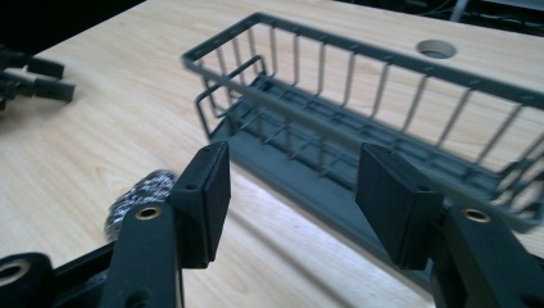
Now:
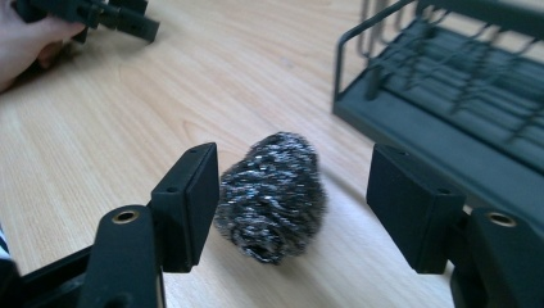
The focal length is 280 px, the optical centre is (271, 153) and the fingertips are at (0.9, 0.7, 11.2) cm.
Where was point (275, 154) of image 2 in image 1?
[146, 187]
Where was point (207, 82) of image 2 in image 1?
[117, 133]
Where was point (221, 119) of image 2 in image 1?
[127, 163]
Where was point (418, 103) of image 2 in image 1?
[260, 136]
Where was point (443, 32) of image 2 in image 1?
[274, 87]
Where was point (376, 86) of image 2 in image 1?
[234, 126]
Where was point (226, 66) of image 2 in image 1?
[133, 117]
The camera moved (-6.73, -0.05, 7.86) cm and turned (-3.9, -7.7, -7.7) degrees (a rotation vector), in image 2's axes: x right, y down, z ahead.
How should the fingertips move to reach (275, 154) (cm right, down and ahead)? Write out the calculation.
Match in image 1: (146, 187)
Lens distortion: small
Corrected for the turn = (146, 187) rotated by (3.9, 7.7, 7.7) degrees = (187, 153)
Parallax in x = 187 − 275 = -88 px
Pixels from centre = 187 − 271 = -84 px
Depth = (focal length × move right − pixels from centre × move ahead) ÷ parallax = (280 × (-6.73) − (-84) × 7.86) ÷ (-88) = (-1884.4 − (-660.24)) ÷ (-88) = -1224.16 ÷ (-88) = 13.9 cm
Right of the camera = (x − centre x) × depth ÷ focal length = (275 − 271) × 13.9 ÷ 280 = 0.2 cm
Down from the camera = (y − centre y) × depth ÷ focal length = (154 − 153) × 13.9 ÷ 280 = 0.0 cm
From the fingertips = (right, down, depth) − fingertips = (0.2, 0.0, 13.9) − (0.9, 0.7, 11.2) = (-0.7, -0.7, 2.7) cm
Between the fingers? no
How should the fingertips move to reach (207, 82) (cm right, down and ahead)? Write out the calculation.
Match in image 1: (117, 133)
Lens distortion: small
Corrected for the turn = (117, 133) rotated by (3.9, 7.7, 7.7) degrees = (167, 99)
Parallax in x = 167 − 207 = -40 px
Pixels from centre = 167 − 271 = -104 px
Depth = (focal length × move right − pixels from centre × move ahead) ÷ parallax = (280 × (-6.73) − (-104) × 7.86) ÷ (-40) = (-1884.4 − (-817.44)) ÷ (-40) = -1066.96 ÷ (-40) = 26.7 cm
Right of the camera = (x − centre x) × depth ÷ focal length = (207 − 271) × 26.7 ÷ 280 = -6.1 cm
Down from the camera = (y − centre y) × depth ÷ focal length = (82 − 153) × 26.7 ÷ 280 = -6.8 cm
From the fingertips = (right, down, depth) − fingertips = (-6.1, -6.8, 26.7) − (0.9, 0.7, 11.2) = (-7.0, -7.5, 15.5) cm
Between the fingers? no
